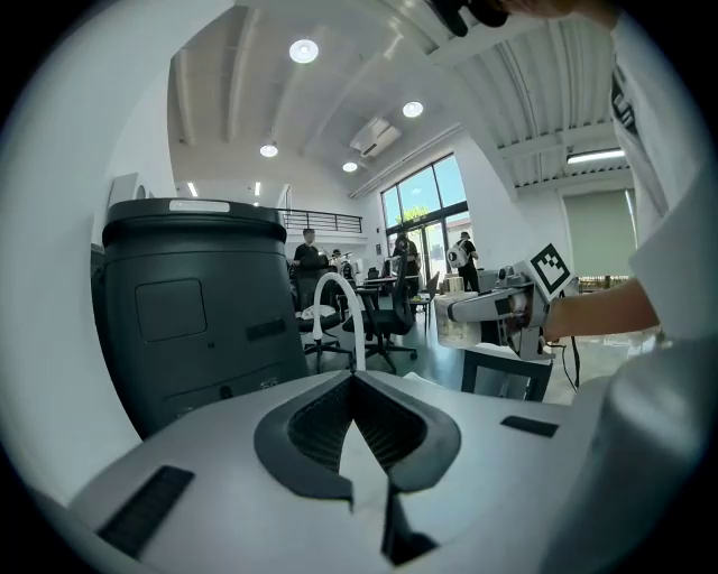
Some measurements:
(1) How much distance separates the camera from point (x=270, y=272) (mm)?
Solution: 400 millimetres
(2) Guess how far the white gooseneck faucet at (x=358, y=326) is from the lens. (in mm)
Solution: 220 millimetres
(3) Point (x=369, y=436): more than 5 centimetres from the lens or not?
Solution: yep
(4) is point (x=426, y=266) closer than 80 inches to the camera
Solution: nope
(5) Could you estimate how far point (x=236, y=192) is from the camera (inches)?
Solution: 159.3 inches
